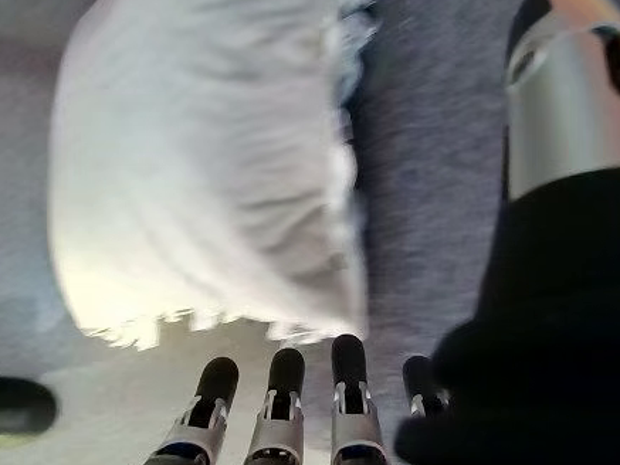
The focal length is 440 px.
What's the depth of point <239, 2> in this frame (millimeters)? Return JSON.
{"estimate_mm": 319}
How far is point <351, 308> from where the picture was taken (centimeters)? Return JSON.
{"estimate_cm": 27.6}
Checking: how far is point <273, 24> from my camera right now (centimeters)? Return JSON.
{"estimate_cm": 31.3}
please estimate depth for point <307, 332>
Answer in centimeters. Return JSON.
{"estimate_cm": 28.4}
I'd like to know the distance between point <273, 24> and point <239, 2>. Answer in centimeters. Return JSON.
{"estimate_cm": 3.1}
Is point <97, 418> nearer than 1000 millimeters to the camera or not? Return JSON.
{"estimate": true}
